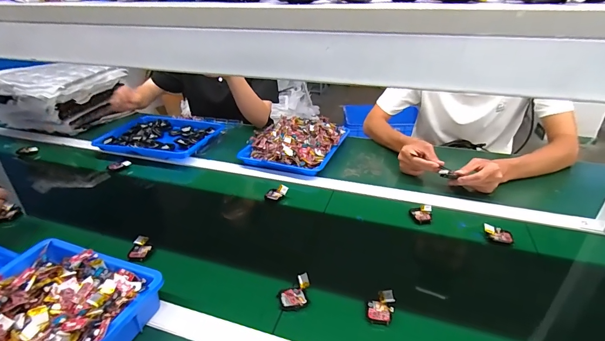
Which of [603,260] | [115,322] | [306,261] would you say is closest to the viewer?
[115,322]

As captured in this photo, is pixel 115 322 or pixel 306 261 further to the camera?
pixel 306 261

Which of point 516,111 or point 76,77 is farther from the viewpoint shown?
point 76,77

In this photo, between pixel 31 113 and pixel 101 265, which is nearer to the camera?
pixel 101 265

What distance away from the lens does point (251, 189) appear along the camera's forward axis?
1.073m

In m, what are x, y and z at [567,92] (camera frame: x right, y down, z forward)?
(0.177, -0.052, 0.218)

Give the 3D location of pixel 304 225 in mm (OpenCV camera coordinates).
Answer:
(8, 224, 1320)

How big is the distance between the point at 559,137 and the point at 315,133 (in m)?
0.615

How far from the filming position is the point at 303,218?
1.322 meters

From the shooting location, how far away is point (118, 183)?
1.278m

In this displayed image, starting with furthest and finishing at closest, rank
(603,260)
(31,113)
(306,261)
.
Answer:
(306,261) > (31,113) > (603,260)

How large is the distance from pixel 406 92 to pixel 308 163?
0.416 meters

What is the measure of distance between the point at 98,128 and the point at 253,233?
0.661 metres

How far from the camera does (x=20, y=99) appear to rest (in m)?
0.967

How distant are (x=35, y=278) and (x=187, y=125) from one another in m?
0.664

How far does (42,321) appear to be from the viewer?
0.417 m

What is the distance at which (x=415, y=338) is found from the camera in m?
0.456

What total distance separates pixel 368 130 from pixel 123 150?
719 mm

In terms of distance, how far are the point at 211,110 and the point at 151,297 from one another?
0.849 metres

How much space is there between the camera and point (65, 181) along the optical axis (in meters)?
1.132

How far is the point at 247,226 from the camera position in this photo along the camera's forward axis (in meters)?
1.302

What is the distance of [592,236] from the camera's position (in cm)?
66.0

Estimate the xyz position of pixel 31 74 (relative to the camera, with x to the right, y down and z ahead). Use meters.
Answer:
(-0.812, -0.285, 0.976)
